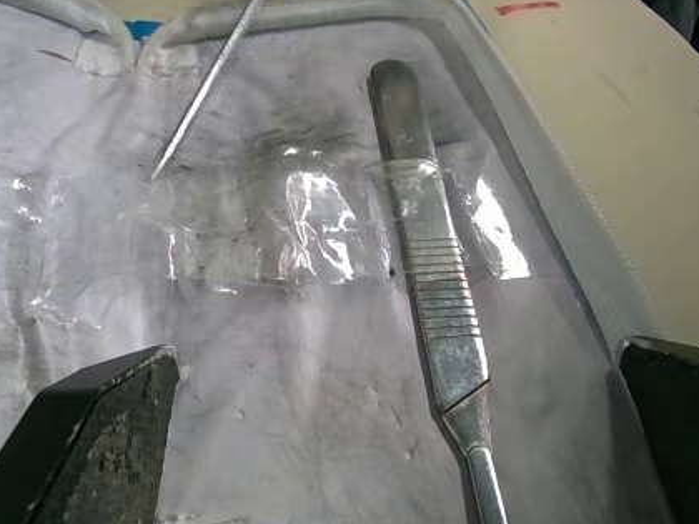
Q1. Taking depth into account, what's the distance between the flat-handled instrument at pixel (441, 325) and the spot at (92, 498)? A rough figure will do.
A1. Estimated: 6 cm.

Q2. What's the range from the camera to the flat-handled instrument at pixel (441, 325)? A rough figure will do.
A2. Roughly 11 cm.

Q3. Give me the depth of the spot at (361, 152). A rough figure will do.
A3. The spot at (361, 152) sits about 13 cm away.

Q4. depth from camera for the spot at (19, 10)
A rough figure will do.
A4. Somewhere near 15 cm.

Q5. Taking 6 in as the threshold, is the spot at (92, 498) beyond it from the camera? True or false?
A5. false

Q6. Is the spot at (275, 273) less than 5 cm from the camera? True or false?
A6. false

